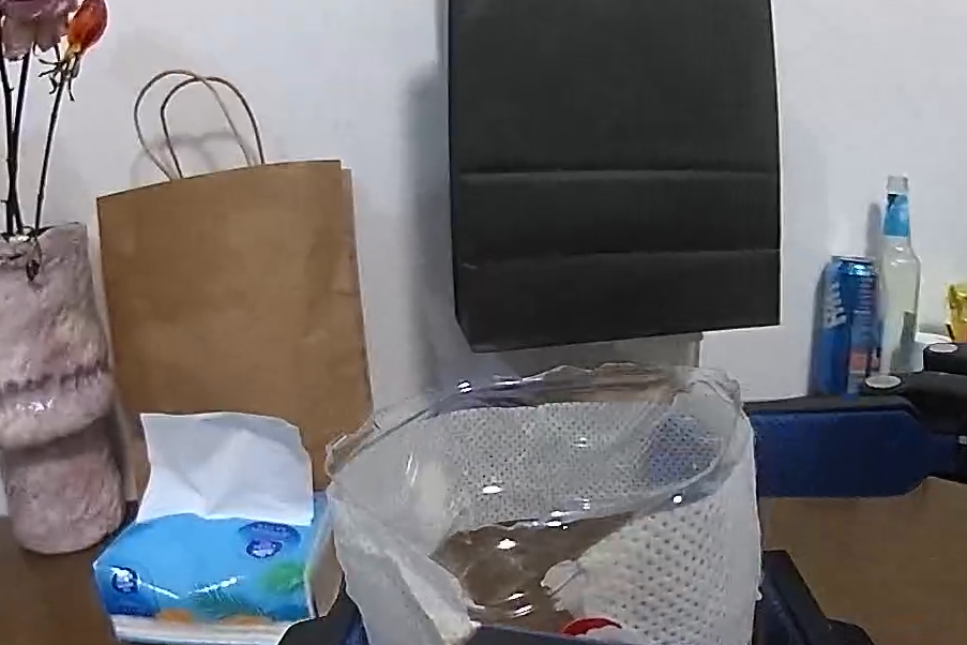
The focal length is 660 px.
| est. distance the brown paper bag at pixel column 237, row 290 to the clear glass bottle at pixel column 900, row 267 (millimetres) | 691 |
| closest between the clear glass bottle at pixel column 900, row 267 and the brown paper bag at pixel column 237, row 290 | brown paper bag |
